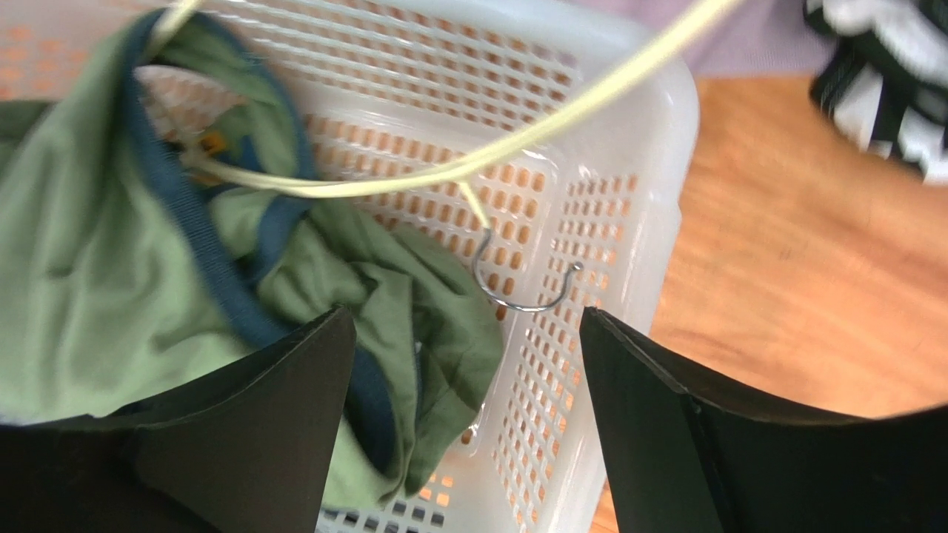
(1) Tell me whether the jaws would still fall short of the perforated white plastic basket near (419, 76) once pushed 9 centimeters along their axis. Format: JSON
Solution: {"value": true}
(2) Which side would I find the lilac garment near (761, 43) on relative to my fingers, left or right? Format: JSON
Solution: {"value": "right"}
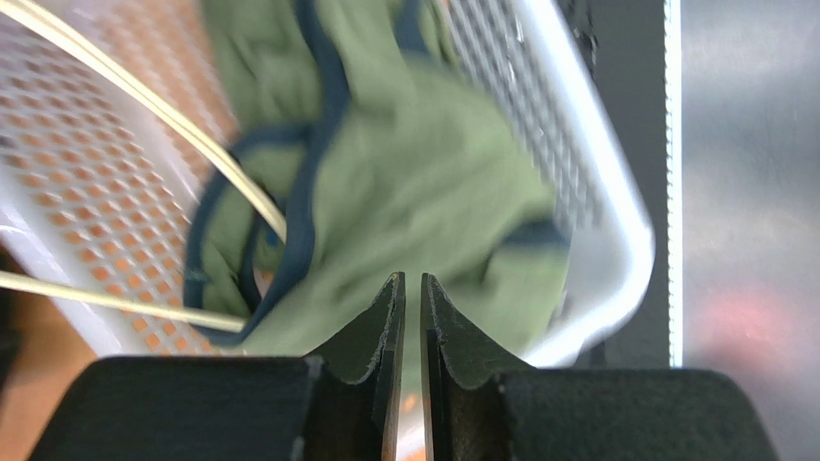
(3) Tell me whether the jaws would still fall short of the perforated white plastic basket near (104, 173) once pushed 4 centimeters along their axis. Format: JSON
Solution: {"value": true}
(4) Which side would I find the perforated white plastic basket on relative to my fingers, left or right? Format: JSON
Solution: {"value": "left"}
